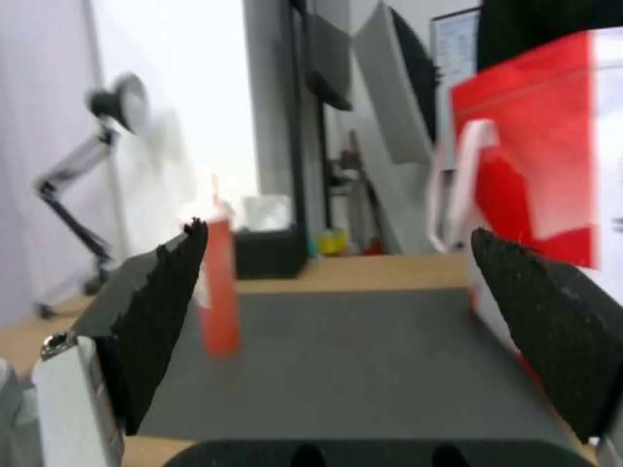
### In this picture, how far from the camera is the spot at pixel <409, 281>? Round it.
28 in.

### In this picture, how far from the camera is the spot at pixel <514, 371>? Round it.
16 in.

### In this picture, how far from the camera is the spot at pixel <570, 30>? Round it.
33 in.

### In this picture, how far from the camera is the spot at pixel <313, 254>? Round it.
48 in.

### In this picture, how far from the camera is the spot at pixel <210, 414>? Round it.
16 in.

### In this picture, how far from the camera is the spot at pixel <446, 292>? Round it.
25 in.

